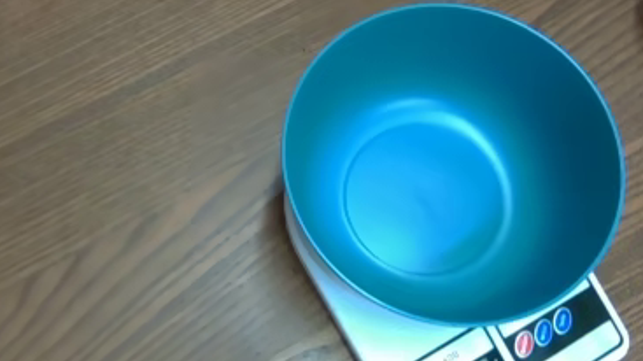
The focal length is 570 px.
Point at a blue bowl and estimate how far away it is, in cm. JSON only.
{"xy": [456, 169], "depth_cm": 33.9}
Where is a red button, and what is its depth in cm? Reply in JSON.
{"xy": [522, 344], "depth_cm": 33.7}
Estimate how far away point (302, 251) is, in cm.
31.1
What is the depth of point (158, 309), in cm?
34.9
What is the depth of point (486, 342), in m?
0.334
